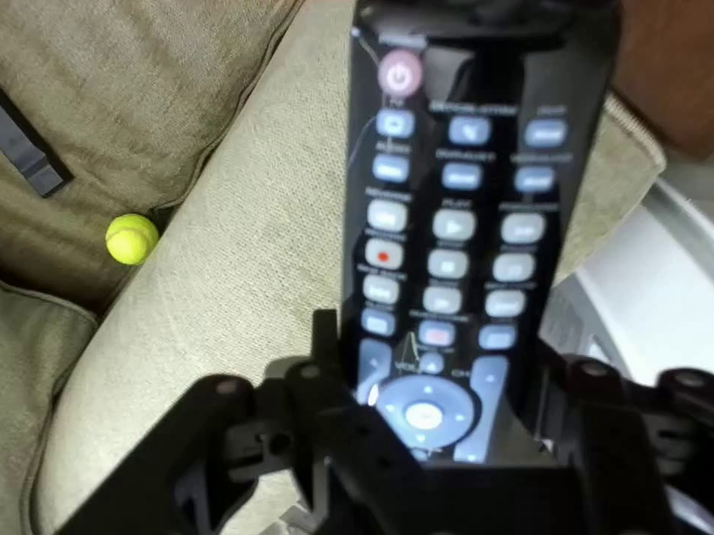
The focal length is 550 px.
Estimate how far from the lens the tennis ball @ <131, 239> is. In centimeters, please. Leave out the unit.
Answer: 66.6
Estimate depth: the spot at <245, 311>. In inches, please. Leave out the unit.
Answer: 17.4
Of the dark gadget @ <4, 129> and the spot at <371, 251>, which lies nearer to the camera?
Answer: spot at <371, 251>
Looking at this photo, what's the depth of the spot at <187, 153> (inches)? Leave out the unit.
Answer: 26.0
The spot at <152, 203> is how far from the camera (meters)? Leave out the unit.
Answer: 0.683
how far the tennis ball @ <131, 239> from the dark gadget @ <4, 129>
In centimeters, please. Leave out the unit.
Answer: 18.9
